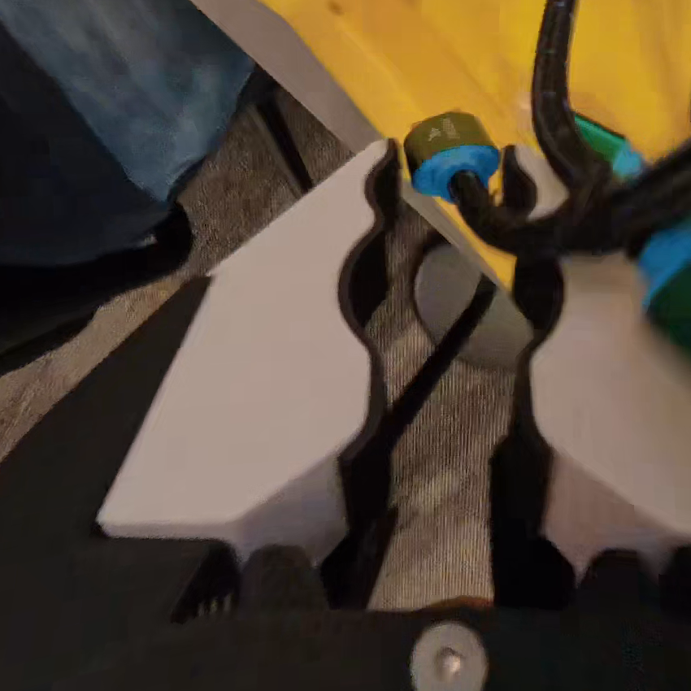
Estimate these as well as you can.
1. Estimate how far from the lens the surface at x=263, y=501 is. No need to be exact.
approximately 7 centimetres
2. What's the camera depth reading for the surface at x=26, y=236? No need to be exact.
approximately 41 centimetres
3. Would the surface at x=408, y=69 be more than 10 centimetres from the camera in this shot? Yes or no?
yes
4. how far is the surface at x=26, y=236 from the surface at x=622, y=202 in real life
No need to be exact.
approximately 40 centimetres
5. Guess how far the surface at x=622, y=202 is from the lens. No need to be exact.
approximately 7 centimetres
